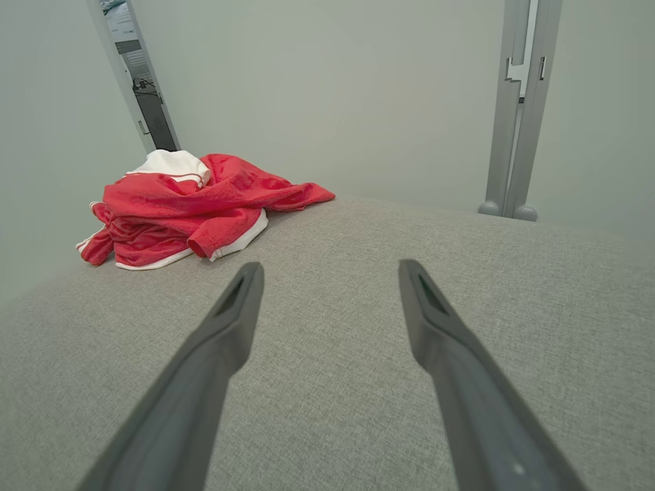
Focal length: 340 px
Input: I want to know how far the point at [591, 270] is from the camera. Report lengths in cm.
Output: roughly 28.4 cm
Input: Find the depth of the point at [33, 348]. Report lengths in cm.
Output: roughly 30.9 cm
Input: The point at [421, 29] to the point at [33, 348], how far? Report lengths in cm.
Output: roughly 72.4 cm
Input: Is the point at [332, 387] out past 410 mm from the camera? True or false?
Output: false
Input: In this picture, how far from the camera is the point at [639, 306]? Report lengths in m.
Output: roughly 0.242 m
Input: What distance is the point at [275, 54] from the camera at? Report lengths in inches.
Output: roughly 30.6 in
